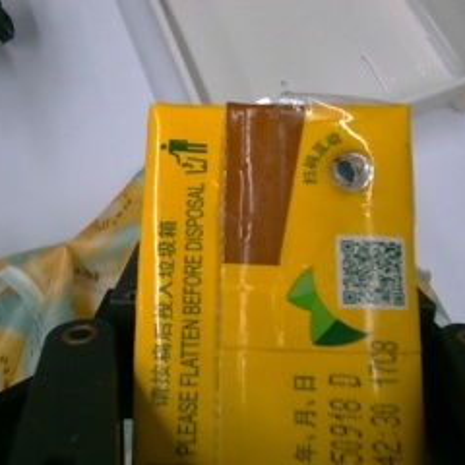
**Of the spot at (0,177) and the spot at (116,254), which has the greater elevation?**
spot at (116,254)

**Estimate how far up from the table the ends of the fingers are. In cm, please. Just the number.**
14.1

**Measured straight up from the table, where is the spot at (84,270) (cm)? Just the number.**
6.9

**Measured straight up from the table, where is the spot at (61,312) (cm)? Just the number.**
8.0

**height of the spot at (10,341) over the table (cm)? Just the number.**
7.8

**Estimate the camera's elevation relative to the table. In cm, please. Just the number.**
25.0

